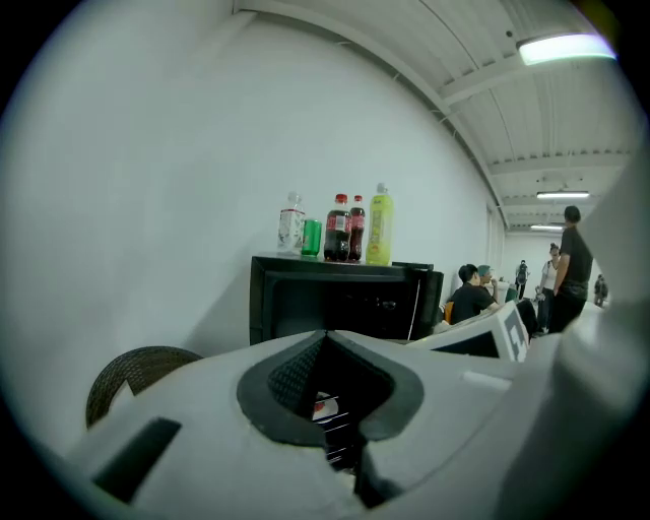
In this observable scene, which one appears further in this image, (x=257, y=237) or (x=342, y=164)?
(x=342, y=164)

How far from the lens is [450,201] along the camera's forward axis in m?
1.234

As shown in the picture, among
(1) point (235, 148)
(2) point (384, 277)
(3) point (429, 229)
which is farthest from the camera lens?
(3) point (429, 229)

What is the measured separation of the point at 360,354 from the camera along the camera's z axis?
0.241ft

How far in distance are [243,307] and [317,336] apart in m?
0.587

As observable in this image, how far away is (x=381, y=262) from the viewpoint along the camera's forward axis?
0.371 m

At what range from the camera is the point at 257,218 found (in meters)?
0.568

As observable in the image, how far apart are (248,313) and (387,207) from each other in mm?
630

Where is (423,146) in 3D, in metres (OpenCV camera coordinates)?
(0.836, -0.946, 1.004)

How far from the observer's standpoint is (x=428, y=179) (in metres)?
1.037

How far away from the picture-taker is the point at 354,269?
284mm

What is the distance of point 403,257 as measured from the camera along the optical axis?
3.109 ft

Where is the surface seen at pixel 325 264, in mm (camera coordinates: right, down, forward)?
(1, 12, 262)

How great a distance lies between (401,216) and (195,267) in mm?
1114

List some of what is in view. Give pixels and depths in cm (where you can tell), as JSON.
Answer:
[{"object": "green can", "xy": [311, 237], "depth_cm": 45.9}, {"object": "clear bottle", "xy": [291, 223]}, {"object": "yellow-green bottle", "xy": [380, 225], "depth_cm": 37.0}]

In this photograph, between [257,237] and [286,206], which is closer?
[286,206]

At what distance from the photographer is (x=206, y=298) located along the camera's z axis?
50.2cm

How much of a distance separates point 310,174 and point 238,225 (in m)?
0.383
